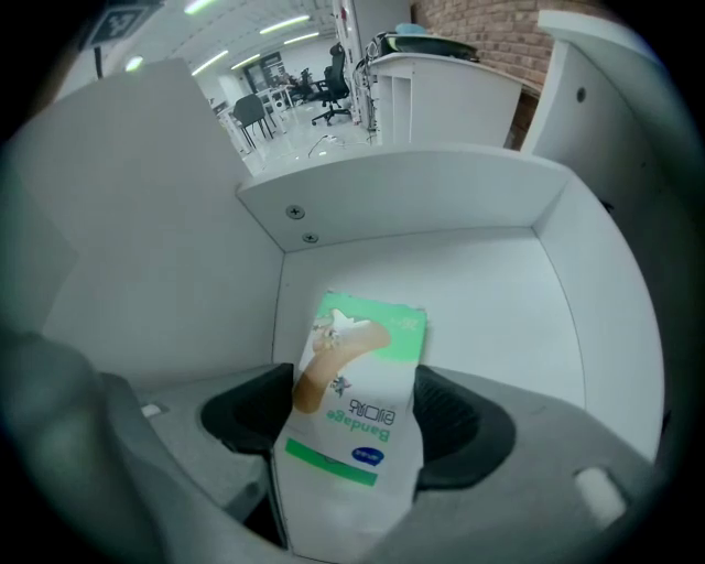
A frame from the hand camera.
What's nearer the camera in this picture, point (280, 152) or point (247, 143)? point (280, 152)
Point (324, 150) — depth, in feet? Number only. 4.6
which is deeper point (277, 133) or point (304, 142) point (277, 133)
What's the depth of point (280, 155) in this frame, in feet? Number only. 5.0
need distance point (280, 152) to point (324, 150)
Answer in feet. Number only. 2.1
